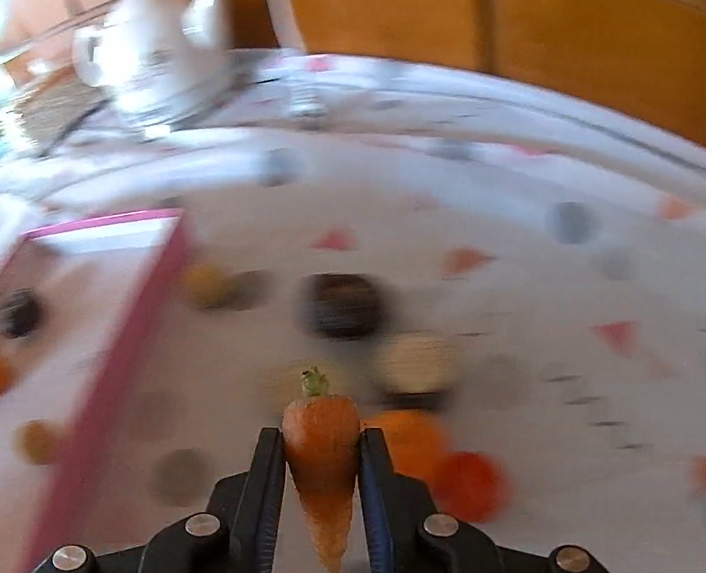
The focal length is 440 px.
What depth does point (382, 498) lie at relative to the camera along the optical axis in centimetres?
8.5

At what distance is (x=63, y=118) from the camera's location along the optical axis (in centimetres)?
55.1

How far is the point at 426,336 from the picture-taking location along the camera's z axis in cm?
20.3

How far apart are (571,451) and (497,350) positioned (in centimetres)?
6.7

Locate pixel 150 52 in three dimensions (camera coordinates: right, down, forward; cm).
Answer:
(-20.8, -25.5, 38.4)

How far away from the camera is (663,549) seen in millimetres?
138

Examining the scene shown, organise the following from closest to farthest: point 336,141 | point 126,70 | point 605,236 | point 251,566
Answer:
point 251,566, point 605,236, point 336,141, point 126,70

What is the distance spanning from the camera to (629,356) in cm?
20.7

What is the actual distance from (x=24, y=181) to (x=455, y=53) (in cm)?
57.7

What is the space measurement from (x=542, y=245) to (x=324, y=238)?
14.3 cm

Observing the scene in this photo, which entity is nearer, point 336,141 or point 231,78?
point 336,141

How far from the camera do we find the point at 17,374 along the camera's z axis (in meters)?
0.243

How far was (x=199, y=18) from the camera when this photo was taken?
38.8 cm

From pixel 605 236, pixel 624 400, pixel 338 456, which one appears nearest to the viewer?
pixel 338 456

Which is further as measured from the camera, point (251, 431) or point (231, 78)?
point (231, 78)

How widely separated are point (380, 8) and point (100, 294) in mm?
375

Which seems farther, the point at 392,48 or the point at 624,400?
the point at 392,48

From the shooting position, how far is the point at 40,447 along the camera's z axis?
0.601ft

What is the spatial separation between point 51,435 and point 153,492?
74mm

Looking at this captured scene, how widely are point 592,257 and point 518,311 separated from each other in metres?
0.071

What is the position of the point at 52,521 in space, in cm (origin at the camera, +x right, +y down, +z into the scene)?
(-14.3, 11.1, 15.2)

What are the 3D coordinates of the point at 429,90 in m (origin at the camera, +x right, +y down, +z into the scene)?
(0.077, -0.191, 0.393)

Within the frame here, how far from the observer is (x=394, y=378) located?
0.626 ft
